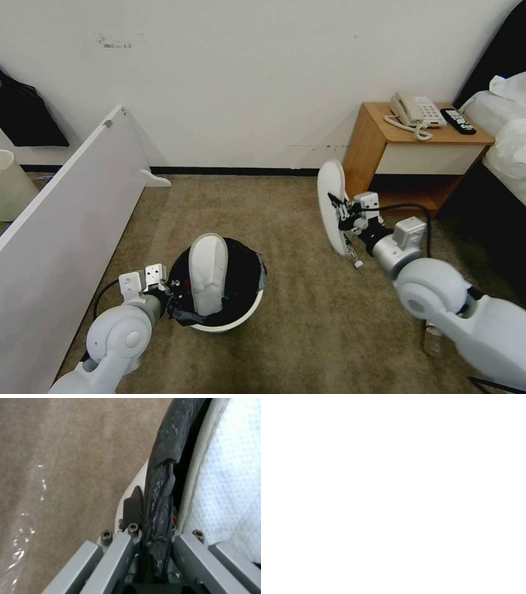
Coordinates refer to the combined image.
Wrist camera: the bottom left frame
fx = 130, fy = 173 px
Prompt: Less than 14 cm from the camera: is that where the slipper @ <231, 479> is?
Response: yes

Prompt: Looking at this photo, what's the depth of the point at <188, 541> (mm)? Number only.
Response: 82

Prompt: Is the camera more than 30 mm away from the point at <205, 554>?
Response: yes

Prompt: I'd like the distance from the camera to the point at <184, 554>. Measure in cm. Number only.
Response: 8.3

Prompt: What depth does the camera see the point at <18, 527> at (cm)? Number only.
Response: 31.5

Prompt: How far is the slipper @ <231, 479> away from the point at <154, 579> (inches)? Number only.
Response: 3.3

